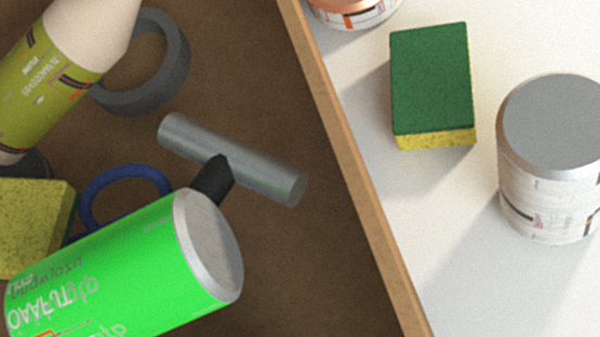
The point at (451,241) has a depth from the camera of 51.2 cm.
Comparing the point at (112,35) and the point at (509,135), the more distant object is the point at (112,35).
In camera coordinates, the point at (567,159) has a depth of 38.9 cm.
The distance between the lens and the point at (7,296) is 38.2 cm.
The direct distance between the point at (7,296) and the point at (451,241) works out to 29.6 cm.
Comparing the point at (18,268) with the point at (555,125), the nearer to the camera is the point at (555,125).
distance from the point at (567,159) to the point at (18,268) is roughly 34.5 cm
